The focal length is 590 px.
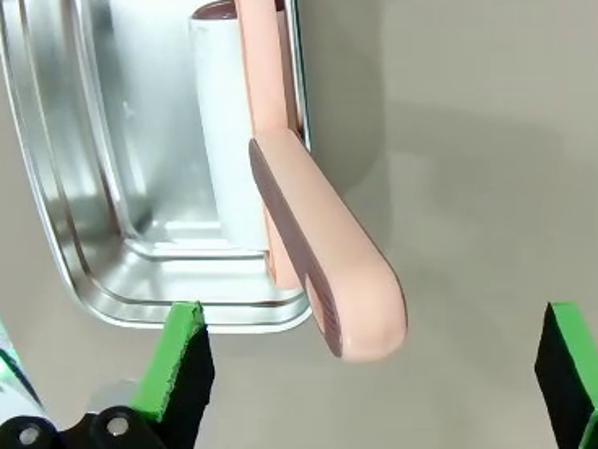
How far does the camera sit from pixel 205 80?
0.223 metres

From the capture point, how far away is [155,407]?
0.106 metres

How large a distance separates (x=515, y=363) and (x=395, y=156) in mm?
152

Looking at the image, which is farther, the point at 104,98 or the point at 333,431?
the point at 333,431

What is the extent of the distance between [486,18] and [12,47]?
0.678 ft

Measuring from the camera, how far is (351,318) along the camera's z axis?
0.124 metres

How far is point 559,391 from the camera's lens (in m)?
0.113

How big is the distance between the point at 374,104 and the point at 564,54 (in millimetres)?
92

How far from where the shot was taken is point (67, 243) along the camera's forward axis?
270 millimetres

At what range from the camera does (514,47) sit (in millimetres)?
243

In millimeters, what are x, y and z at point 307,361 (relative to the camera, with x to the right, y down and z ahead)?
(4, 83, 349)

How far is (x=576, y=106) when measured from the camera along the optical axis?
0.250 meters

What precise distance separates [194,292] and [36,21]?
147 mm

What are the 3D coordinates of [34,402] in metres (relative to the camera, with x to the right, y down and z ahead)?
(-0.315, 0.212, 0.631)

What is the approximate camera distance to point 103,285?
0.286 meters

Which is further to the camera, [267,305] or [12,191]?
[12,191]

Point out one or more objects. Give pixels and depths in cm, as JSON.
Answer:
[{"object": "tilted lint-roller handle", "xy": [324, 257], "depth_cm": 13.5}, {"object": "steel pan", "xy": [31, 12], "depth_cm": 22.9}]

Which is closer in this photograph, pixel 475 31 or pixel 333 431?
pixel 475 31
